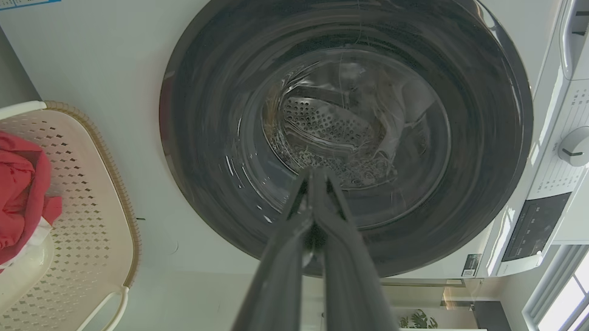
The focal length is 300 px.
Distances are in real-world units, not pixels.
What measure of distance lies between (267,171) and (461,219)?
29.8 centimetres

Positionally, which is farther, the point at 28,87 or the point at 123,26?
the point at 28,87

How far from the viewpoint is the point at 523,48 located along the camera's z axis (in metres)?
0.314

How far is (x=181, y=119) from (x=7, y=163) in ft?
0.647

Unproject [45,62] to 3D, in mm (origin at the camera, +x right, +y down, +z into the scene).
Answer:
(-340, -141, 412)

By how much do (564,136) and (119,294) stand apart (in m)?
0.678

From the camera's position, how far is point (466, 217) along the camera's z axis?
0.410 m

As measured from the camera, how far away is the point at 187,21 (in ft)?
1.155

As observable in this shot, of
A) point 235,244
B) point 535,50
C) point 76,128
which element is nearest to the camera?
point 535,50

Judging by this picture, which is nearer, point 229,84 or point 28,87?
point 229,84

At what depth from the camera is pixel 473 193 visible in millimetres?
388

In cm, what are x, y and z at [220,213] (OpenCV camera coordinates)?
(-11.7, 7.7, 47.9)

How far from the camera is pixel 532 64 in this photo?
32.3 cm

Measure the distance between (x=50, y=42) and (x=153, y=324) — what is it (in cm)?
69.4

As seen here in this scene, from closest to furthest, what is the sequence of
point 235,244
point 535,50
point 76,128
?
point 535,50 < point 76,128 < point 235,244

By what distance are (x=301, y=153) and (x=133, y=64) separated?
259 millimetres

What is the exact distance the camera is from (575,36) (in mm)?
306

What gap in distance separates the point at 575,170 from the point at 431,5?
354 mm

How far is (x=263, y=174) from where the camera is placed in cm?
47.1

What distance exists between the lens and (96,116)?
449 millimetres

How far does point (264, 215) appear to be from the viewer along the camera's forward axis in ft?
1.633

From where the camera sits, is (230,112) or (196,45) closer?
(196,45)

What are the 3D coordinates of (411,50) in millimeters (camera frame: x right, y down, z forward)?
(132, -129, 324)
